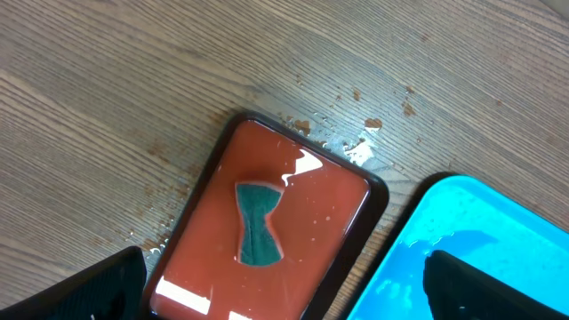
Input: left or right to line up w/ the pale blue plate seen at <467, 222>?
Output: right
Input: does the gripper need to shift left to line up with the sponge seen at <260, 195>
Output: Yes.
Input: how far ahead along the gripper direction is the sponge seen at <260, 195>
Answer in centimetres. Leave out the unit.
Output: 18.6
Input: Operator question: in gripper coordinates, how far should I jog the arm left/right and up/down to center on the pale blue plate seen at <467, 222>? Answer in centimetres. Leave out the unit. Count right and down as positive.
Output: (22.4, 15.2)
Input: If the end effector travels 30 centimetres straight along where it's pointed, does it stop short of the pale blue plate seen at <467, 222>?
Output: No.
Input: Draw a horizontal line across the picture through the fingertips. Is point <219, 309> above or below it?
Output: Below.
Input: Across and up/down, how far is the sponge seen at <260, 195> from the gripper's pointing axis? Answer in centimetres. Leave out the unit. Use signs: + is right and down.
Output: (-2.7, 9.4)
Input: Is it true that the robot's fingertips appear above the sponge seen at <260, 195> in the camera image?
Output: No.
